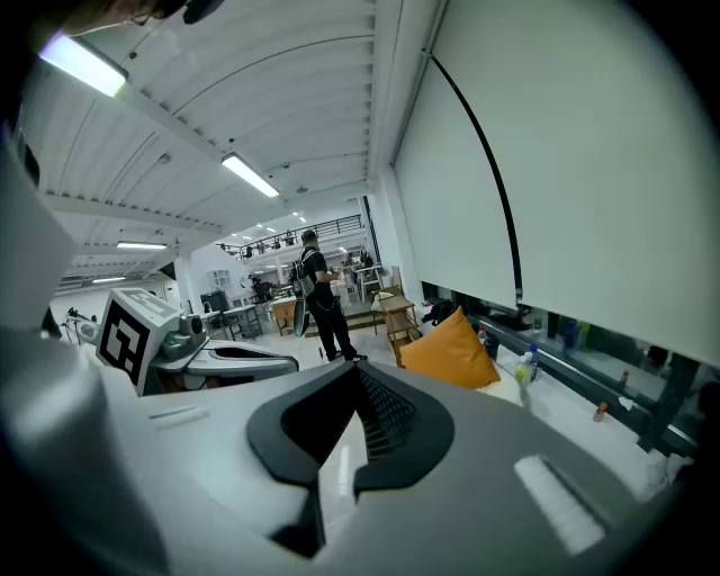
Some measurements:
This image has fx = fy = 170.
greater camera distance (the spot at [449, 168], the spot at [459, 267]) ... spot at [459, 267]
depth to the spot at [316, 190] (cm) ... 340
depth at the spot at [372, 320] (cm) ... 329
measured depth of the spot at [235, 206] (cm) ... 301
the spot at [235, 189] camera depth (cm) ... 241
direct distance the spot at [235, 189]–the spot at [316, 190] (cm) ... 166
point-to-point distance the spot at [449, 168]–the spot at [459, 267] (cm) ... 80
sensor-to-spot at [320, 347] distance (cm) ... 280
